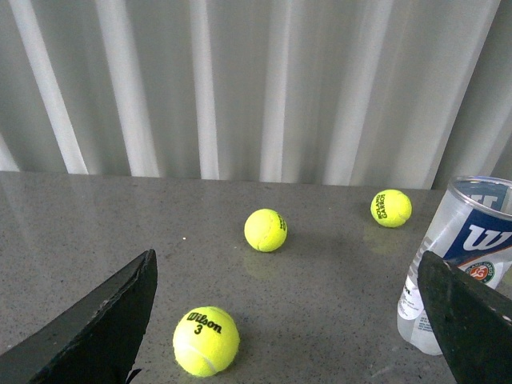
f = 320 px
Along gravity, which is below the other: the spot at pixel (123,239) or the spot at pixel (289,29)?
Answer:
the spot at pixel (123,239)
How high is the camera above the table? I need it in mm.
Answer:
roughly 340 mm
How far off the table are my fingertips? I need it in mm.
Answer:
roughly 270 mm
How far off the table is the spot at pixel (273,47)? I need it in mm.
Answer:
roughly 278 mm
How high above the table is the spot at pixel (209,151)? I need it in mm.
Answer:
roughly 69 mm
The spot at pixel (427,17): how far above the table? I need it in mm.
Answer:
roughly 340 mm
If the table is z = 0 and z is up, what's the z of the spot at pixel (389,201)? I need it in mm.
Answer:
roughly 56 mm
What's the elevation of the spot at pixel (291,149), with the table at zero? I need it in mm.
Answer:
roughly 84 mm
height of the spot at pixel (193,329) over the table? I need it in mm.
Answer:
roughly 61 mm
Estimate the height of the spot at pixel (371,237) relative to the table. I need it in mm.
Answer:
roughly 0 mm
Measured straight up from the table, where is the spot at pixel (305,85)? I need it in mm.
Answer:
roughly 215 mm
